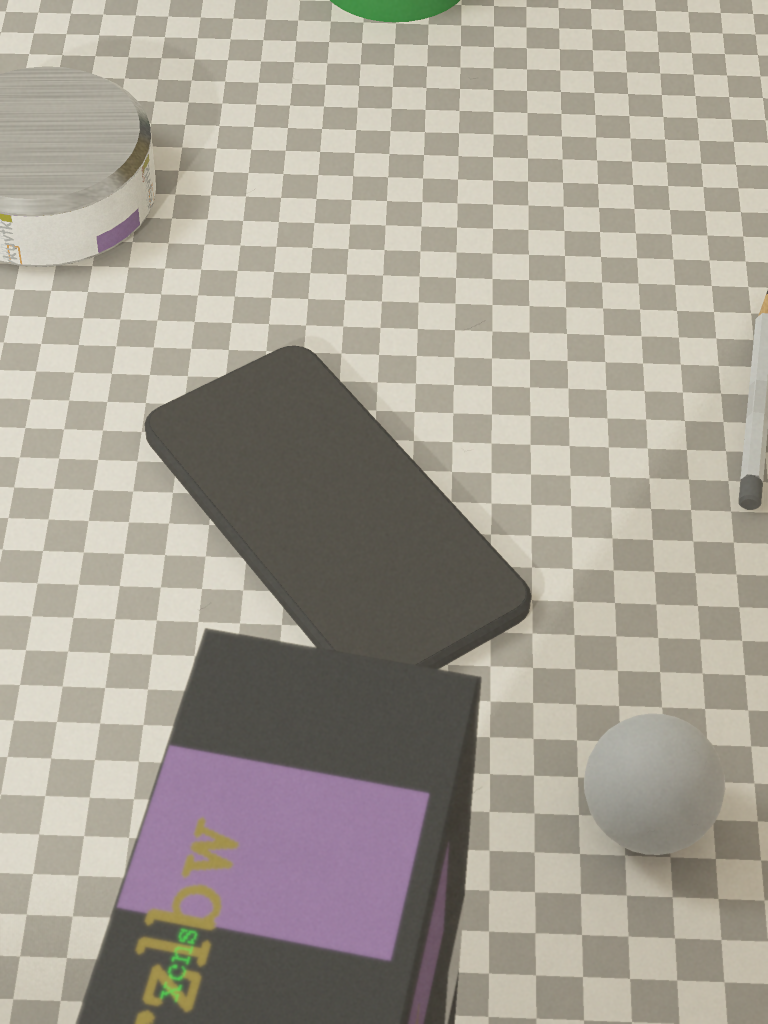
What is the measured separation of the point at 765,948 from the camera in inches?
25.67

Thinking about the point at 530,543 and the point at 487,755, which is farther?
the point at 530,543

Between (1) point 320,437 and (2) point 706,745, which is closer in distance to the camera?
(2) point 706,745

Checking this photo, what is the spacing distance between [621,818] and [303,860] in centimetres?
24.6

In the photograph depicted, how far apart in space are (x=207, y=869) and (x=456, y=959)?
12.8 centimetres

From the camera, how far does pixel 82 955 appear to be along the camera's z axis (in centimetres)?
64.8

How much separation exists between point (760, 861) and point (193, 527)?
225 mm

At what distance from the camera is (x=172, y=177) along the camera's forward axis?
86.8cm

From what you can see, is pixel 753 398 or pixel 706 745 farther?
pixel 753 398

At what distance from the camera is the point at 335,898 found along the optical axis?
0.413 meters

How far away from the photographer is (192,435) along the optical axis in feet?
2.524

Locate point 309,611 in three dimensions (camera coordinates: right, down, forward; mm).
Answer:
(-25, 33, 720)

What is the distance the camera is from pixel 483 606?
0.722 meters

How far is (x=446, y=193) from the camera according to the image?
86.3 cm

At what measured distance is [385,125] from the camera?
34.99 inches

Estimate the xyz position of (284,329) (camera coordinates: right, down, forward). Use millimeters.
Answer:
(-37, -69, 814)

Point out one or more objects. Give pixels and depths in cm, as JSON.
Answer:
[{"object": "ball", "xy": [654, 784], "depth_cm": 64.2}]

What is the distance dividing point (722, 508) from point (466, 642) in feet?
0.367
